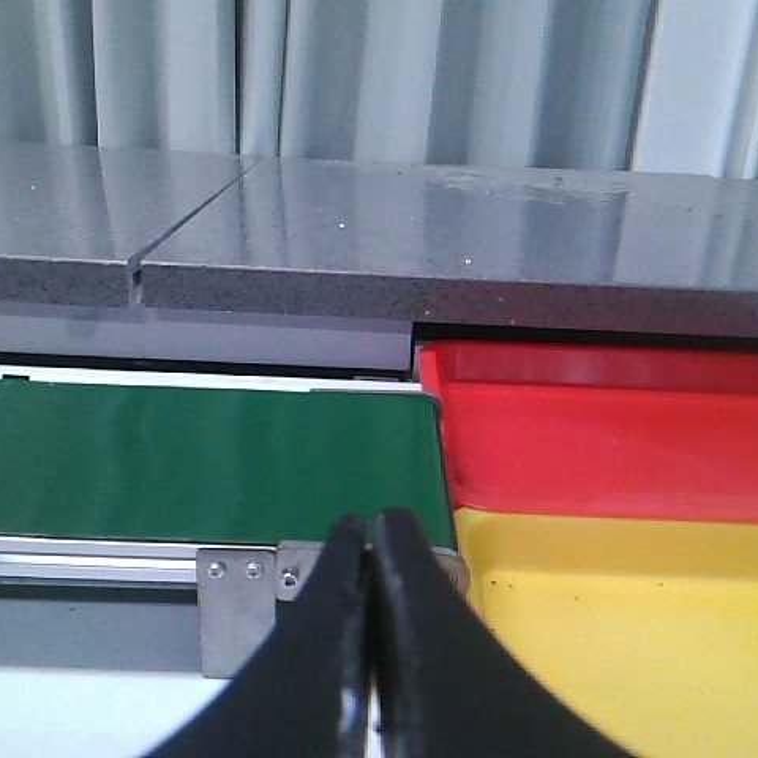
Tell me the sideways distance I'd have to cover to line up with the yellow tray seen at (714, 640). It's 16.2 centimeters to the right.
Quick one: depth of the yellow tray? It's about 37.8 centimeters away.
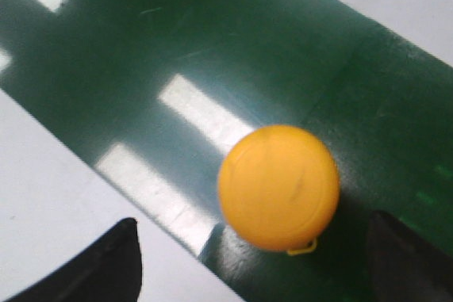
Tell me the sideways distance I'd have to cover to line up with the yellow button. It's 0.6 centimeters to the right.
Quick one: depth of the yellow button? It's about 12.0 centimeters away.
